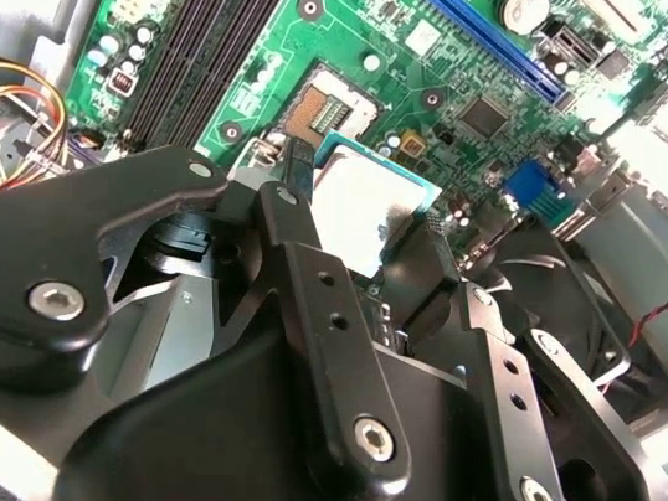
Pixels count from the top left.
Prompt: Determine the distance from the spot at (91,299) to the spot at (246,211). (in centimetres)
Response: Approx. 5.1 cm

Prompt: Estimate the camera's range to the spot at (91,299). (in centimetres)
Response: Approx. 6.6 cm

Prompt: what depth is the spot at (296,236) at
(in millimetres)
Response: Approx. 101 mm

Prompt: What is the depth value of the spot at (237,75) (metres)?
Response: Approx. 0.238 m

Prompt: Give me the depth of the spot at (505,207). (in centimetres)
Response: Approx. 28.9 cm

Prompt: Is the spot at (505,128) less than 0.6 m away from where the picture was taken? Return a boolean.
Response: True

